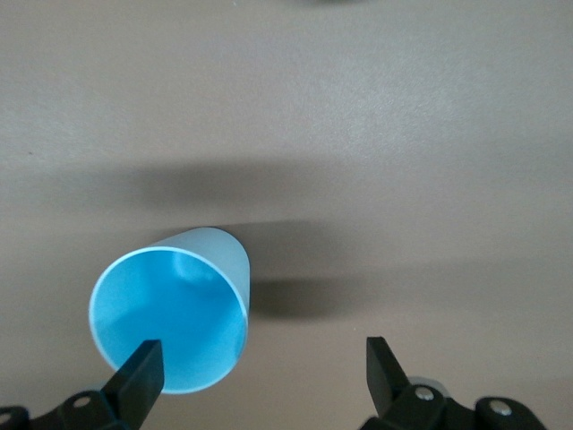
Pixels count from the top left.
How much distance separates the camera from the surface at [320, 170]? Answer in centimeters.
22.4 cm
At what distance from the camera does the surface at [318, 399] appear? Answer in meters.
0.262 m
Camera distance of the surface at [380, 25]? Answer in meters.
0.204 m
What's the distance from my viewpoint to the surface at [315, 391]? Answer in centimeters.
26.1 cm
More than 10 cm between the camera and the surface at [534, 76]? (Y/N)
Y
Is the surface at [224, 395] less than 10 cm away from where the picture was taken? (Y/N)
N
